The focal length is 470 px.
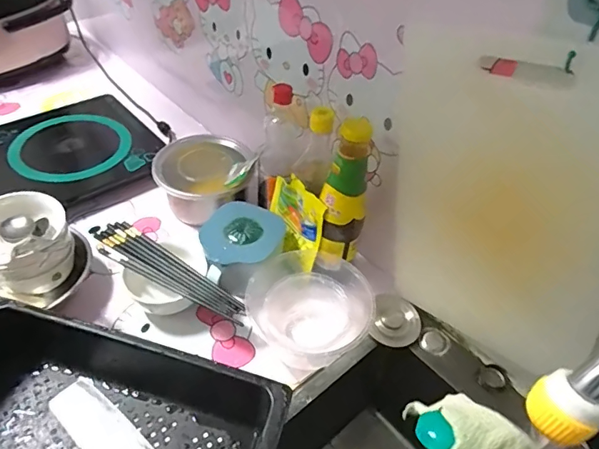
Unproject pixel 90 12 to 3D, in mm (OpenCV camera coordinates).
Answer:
(-581, -589, 1297)

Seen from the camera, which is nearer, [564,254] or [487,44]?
[487,44]

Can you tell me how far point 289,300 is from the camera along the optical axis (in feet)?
2.17

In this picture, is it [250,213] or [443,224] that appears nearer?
[443,224]

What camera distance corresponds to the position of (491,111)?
1.642 feet

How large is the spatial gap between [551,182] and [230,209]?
41.5cm

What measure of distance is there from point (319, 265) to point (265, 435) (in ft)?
0.89

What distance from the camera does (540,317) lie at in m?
0.54

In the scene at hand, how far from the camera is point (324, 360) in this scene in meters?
0.62

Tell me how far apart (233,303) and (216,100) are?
778 mm

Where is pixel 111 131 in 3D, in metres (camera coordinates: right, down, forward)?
(-0.337, -0.166, 0.838)

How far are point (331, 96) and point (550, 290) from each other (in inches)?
14.79

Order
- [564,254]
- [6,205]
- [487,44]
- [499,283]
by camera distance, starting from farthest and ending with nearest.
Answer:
[6,205] > [499,283] > [564,254] > [487,44]

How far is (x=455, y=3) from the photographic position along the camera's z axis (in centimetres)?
46.1

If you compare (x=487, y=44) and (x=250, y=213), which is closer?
(x=487, y=44)

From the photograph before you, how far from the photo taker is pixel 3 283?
61.2 cm

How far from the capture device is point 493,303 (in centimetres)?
58.7

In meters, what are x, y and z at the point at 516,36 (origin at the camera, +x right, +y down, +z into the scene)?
(0.200, -0.174, 0.431)

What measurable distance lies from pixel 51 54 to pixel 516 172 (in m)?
1.03

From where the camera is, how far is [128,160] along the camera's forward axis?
2.691 ft

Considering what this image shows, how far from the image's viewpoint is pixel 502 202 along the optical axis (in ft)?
1.79

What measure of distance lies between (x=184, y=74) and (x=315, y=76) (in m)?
0.63

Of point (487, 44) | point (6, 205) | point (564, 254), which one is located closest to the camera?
point (487, 44)
